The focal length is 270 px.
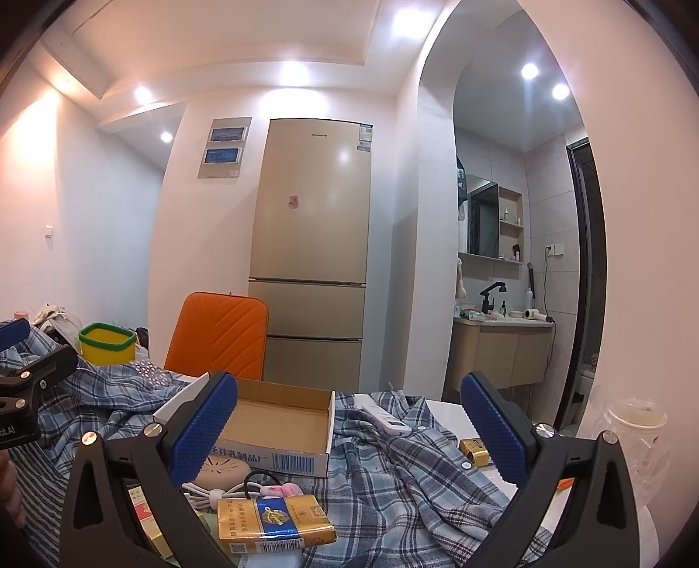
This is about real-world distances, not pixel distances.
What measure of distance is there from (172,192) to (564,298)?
2.94 m

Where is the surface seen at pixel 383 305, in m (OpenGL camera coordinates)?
(0.223, -0.072, -1.765)

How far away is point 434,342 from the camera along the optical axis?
1.33 metres

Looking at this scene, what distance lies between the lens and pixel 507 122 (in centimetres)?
153.2

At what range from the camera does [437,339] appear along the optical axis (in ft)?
4.37

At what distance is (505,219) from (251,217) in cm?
186.1

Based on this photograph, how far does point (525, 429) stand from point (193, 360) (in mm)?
869

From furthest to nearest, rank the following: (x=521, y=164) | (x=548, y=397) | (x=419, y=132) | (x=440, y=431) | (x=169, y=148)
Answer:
(x=169, y=148)
(x=521, y=164)
(x=548, y=397)
(x=419, y=132)
(x=440, y=431)

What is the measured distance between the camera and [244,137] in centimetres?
157.7

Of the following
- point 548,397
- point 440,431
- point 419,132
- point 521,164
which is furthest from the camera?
point 521,164

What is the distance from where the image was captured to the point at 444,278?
1324 millimetres

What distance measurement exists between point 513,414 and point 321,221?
46.07 inches

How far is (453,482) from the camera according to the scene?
227 millimetres

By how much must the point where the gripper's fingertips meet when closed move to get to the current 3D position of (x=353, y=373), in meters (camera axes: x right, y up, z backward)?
(0.016, -0.330, -1.082)

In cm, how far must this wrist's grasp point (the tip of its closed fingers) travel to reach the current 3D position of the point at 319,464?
21.5

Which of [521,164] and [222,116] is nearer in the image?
[222,116]

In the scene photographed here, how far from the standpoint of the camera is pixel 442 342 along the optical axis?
1.34 metres

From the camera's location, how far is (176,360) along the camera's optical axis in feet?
2.38

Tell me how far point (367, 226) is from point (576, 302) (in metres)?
1.54

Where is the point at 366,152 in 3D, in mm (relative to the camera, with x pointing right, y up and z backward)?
(82, 696, -1181)

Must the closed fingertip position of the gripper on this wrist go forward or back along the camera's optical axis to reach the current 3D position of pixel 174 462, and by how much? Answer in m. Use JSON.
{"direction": "back", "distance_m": 0.077}

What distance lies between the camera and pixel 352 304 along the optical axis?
1200 mm

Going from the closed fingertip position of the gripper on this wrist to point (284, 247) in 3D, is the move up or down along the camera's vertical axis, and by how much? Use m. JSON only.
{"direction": "up", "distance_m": 0.247}

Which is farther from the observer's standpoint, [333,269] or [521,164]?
[521,164]

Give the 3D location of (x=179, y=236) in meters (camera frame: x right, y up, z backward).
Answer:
(-1.179, 0.404, -1.564)

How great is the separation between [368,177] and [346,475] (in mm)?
1205

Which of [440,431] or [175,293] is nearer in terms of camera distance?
[440,431]
